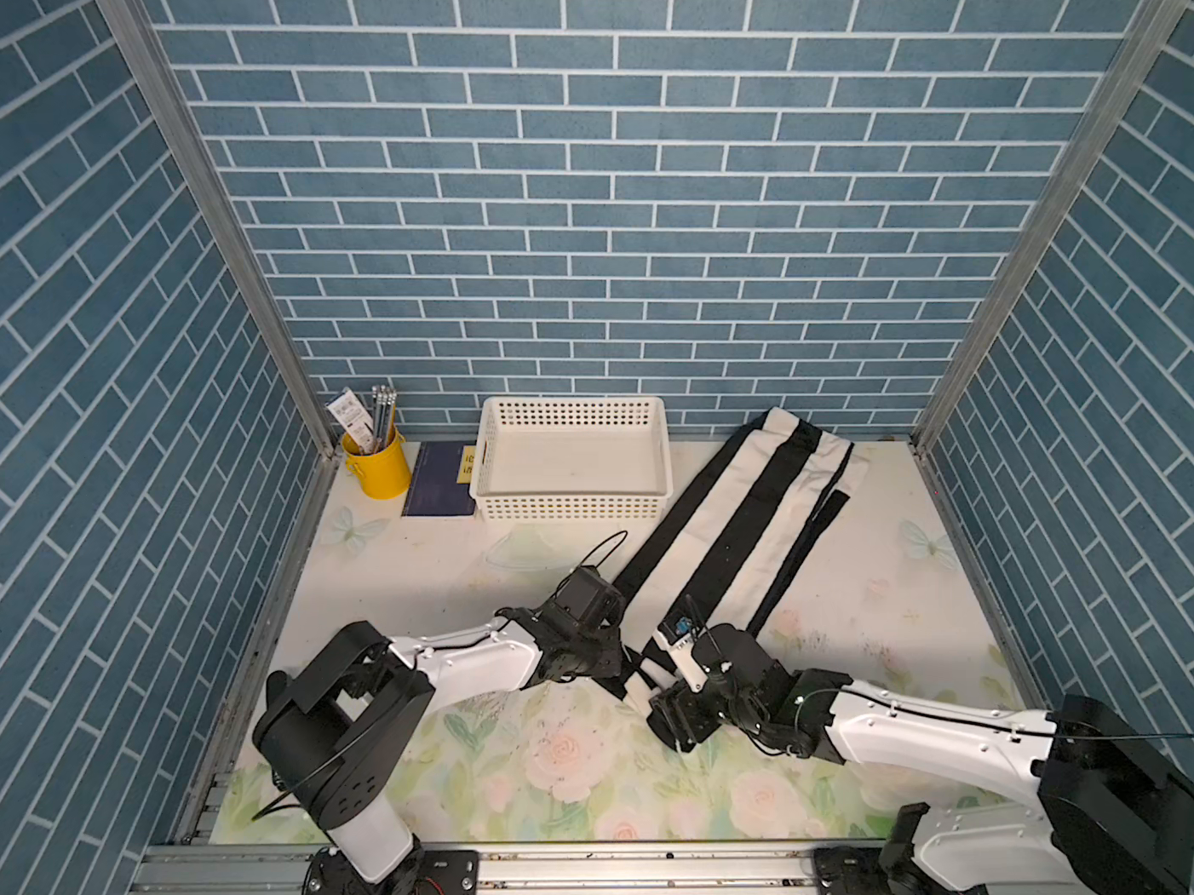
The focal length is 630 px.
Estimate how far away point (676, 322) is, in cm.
106.3
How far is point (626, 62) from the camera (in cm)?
77.4
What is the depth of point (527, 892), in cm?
75.4
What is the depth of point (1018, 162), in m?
0.873
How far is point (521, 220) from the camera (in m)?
0.930
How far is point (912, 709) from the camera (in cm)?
54.8
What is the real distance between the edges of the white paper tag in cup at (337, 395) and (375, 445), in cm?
10.2
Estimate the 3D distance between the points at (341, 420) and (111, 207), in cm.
41.1
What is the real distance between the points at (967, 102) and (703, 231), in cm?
36.3
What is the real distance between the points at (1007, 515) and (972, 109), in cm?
60.4
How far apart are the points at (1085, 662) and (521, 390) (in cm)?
97.6
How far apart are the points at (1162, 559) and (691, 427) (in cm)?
73.4
